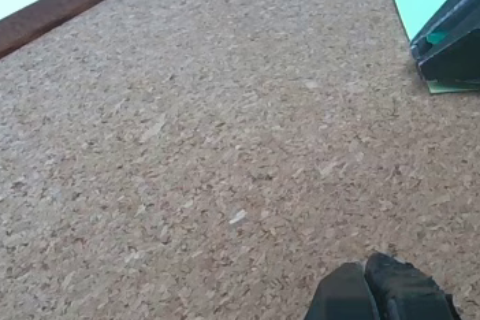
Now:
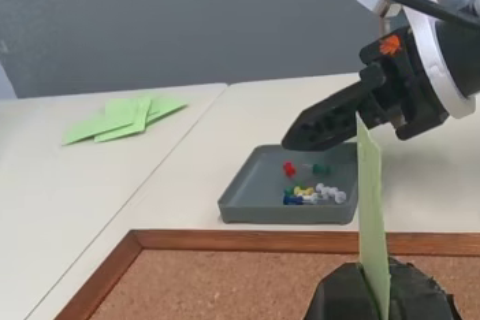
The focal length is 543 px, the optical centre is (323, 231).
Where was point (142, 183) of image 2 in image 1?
out of view
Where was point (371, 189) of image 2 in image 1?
moved
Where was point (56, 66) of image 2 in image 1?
out of view
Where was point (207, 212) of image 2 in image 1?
out of view
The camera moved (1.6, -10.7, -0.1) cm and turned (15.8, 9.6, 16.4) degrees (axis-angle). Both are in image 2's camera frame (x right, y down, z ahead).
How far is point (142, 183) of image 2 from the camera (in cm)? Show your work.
In image 1: out of view, so can't triangulate
Estimated depth: about 43.8 cm
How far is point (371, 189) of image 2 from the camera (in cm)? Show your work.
In image 1: it moved, so can't triangulate
Estimated depth: about 9.6 cm
